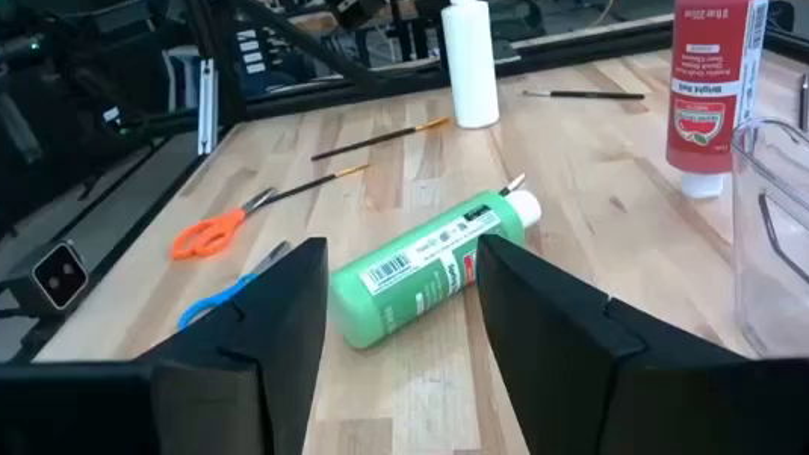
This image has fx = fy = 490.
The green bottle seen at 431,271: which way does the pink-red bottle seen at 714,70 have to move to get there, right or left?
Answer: left
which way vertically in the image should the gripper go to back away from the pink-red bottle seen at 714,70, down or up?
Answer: down
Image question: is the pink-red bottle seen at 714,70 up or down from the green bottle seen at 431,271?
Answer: up
